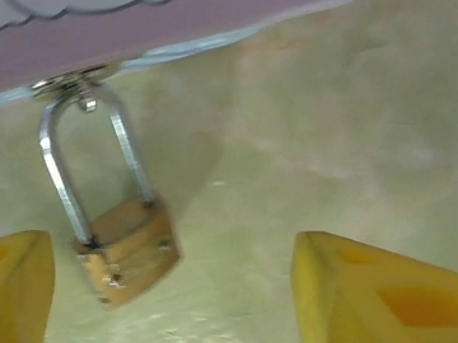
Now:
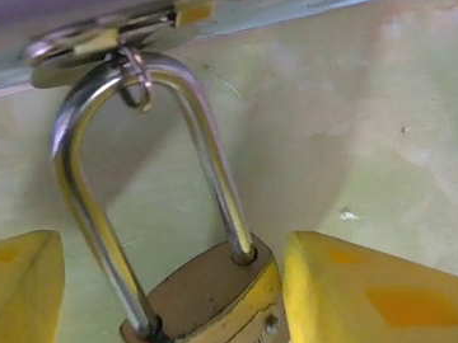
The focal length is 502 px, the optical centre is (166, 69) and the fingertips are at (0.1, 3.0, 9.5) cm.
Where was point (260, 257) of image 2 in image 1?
[156, 200]
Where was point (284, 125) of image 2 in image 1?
[174, 125]
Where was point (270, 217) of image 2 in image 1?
[166, 184]
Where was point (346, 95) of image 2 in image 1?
[215, 106]
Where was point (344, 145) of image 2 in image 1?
[214, 138]
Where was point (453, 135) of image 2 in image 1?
[287, 130]
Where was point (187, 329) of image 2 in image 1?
[112, 240]
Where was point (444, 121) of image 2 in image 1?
[281, 121]
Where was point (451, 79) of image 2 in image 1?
[284, 94]
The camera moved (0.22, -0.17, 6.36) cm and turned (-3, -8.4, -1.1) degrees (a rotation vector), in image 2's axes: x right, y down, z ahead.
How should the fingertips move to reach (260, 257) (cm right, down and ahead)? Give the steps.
Match in image 1: (156, 200)
Lens distortion: small
Without the rotation = (156, 200) rotated by (3, 8.4, 1.1) degrees = (227, 174)
Disparity in y = 174 - 257 = -83 px
Pixels from centre = 174 - 69 = 105 px
Depth = (focal length * move down - pixels from centre * move ahead) / disparity = (502 * (-0.17) - 105 * 6.36) / (-83) = (-85.34 - 667.8) / (-83) = -753.14 / (-83) = 9.1 cm
Right of the camera = (x - centre x) * depth / focal length = (260 - 166) * 9.1 / 502 = 1.7 cm
Down from the camera = (y - centre y) * depth / focal length = (257 - 69) * 9.1 / 502 = 3.4 cm
From the fingertips = (right, down, depth) - fingertips = (1.7, 3.4, 9.1) - (0.1, 3.0, 9.5) = (1.6, 0.4, -0.4) cm
Would closing now pinch that exact spot? yes
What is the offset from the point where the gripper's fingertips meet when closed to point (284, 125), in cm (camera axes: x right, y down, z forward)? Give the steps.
Match in image 1: (174, 125)
Lens distortion: small
Without the rotation = (174, 125) rotated by (3, 8.4, 1.1) degrees = (247, 100)
Disparity in x = 247 - 284 = -37 px
Pixels from centre = 247 - 166 = 81 px
Depth = (focal length * move right - pixels from centre * move ahead) / disparity = (502 * 0.22 - 81 * 6.36) / (-37) = (110.44 - 515.16) / (-37) = -404.72 / (-37) = 10.9 cm
Right of the camera = (x - centre x) * depth / focal length = (284 - 166) * 10.9 / 502 = 2.6 cm
Down from the camera = (y - centre y) * depth / focal length = (125 - 69) * 10.9 / 502 = 1.2 cm
From the fingertips = (right, down, depth) - fingertips = (2.6, 1.2, 10.9) - (0.1, 3.0, 9.5) = (2.5, -1.8, 1.4) cm
Would closing now pinch that exact spot? no
